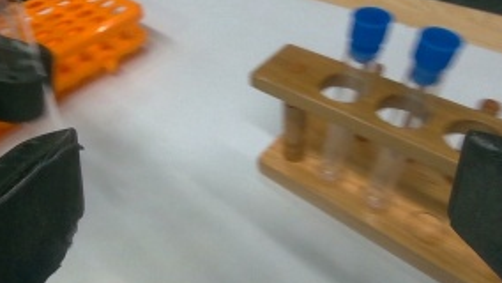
To centre the blue cap at (437, 46) in the photo, should the camera be panned left or right? right
To move the blue cap at (437, 46) to the centre of the picture, should it be slid left or right? left
Which vertical edge of the frame is not the closest one to the orange rack at (83, 18), right or left? right
